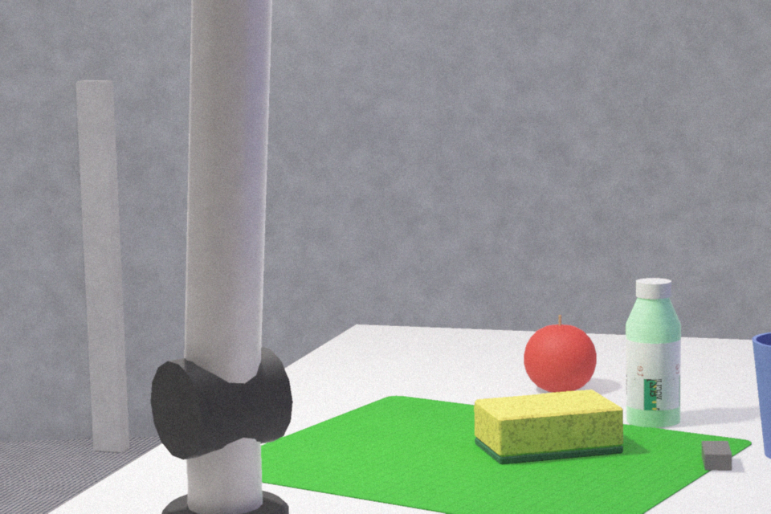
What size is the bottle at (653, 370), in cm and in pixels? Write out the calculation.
Physical size ≈ 12.8 cm
Endpoints: (653, 278), (653, 426)
Size in pixels = 426 − 278 = 148 px
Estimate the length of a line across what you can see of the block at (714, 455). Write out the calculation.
Physical size ≈ 2.4 cm
Endpoints: (701, 455), (732, 455)
Size in pixels = 732 − 701 = 31 px
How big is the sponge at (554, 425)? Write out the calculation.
Physical size ≈ 12.3 cm
Endpoints: (475, 433), (623, 420)
Size in pixels = √((623 − 475)² + (433 − 420)²) = 149 px
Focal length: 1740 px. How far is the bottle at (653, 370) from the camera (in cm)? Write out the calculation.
Depth = focal length × physical size / size in pixels = 1740 × 12.8 / 148 = 150.5 cm
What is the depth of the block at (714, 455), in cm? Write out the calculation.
Depth = focal length × physical size / size in pixels = 1740 × 2.4 / 31 = 134.7 cm
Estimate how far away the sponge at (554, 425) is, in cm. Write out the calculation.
Depth = focal length × physical size / size in pixels = 1740 × 12.3 / 149 = 143.6 cm
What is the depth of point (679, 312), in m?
4.94
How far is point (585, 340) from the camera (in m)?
1.62
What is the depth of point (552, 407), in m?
1.42
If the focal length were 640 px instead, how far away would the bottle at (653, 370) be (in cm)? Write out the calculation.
Depth = focal length × physical size / size in pixels = 640 × 12.8 / 148 = 55.4 cm
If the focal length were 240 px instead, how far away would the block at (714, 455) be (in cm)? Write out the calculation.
Depth = focal length × physical size / size in pixels = 240 × 2.4 / 31 = 18.6 cm
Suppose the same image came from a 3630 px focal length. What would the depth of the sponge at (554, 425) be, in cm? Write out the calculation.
Depth = focal length × physical size / size in pixels = 3630 × 12.3 / 149 = 299.7 cm
